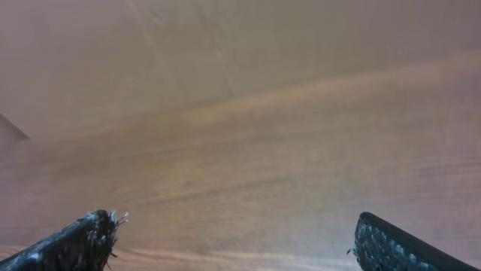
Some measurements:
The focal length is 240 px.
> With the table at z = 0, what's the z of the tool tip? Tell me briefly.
The drop is 22.2 cm.
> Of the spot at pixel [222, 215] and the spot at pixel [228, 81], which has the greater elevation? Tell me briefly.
The spot at pixel [228, 81] is higher.
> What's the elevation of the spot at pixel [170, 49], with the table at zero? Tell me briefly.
It's 15.0 cm up.
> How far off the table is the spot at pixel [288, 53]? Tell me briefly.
Its height is 7.3 cm.
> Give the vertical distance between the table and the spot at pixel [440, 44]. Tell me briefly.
Its height is 2.0 cm.
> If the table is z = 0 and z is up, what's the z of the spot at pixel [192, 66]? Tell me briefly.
It's 9.8 cm up.
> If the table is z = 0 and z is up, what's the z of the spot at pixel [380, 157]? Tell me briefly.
Its height is 0.0 cm.
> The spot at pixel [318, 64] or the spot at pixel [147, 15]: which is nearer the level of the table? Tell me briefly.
It's the spot at pixel [318, 64].
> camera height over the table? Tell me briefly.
It's 30.5 cm up.
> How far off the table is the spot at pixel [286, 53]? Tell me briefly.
It's 7.4 cm up.
